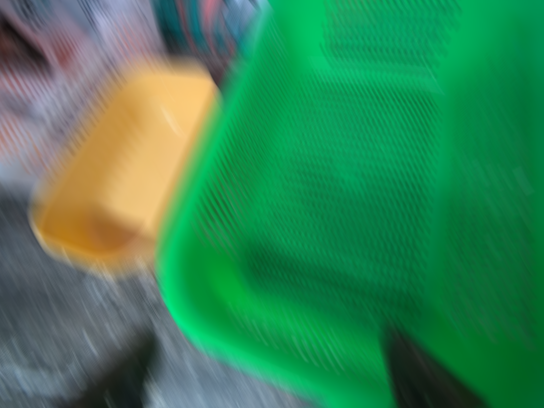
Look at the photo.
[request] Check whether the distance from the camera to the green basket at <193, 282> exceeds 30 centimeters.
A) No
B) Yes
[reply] A
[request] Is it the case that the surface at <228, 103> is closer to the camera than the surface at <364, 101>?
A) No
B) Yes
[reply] B
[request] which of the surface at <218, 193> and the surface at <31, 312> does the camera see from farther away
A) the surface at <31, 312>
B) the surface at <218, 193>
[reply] A
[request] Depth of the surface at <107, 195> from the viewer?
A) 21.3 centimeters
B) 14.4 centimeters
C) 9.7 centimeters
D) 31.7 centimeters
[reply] D
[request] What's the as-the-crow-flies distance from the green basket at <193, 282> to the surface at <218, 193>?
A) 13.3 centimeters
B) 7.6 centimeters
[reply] B
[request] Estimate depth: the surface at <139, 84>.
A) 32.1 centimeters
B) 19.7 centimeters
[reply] A
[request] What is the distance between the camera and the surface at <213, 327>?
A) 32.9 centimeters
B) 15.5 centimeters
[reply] B
